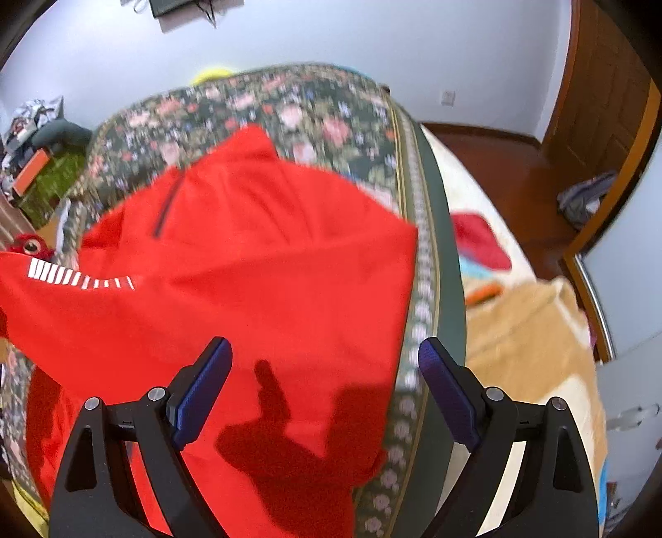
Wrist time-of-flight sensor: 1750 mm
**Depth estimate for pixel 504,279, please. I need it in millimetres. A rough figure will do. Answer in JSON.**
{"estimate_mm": 228}

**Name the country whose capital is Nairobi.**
Nairobi is the capital of Kenya.

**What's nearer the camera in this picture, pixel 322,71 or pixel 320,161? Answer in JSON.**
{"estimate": "pixel 320,161"}

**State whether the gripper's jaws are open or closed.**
The gripper's jaws are wide open.

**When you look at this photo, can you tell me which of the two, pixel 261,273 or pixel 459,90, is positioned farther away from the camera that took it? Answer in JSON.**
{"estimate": "pixel 459,90"}

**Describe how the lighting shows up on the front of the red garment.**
Light falling on the red garment casts a distinct dark shadow across its lower part.

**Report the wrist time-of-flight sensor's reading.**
1750 mm

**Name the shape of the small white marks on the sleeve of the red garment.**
Short slanted stripes

